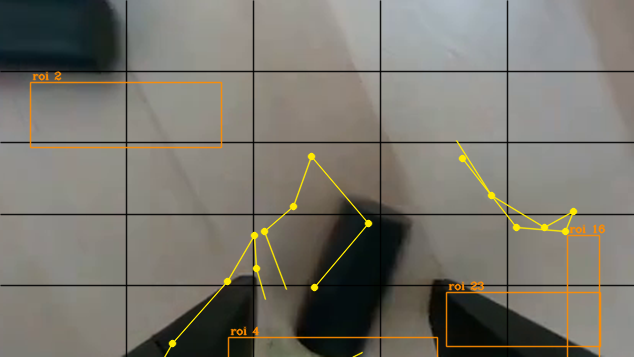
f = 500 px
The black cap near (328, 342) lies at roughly 0.10 m from the camera.
